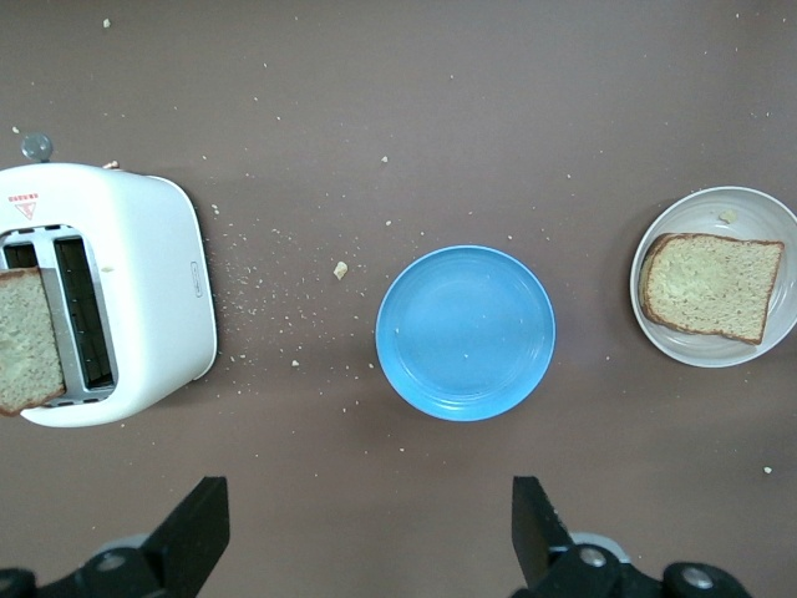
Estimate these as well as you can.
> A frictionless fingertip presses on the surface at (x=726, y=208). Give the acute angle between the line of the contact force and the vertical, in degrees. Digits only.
14
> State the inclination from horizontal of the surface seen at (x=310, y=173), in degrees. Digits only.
0
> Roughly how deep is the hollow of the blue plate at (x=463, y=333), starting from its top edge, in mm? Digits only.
16
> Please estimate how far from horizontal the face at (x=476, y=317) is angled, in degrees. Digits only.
1
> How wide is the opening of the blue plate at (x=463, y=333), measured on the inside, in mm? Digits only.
184
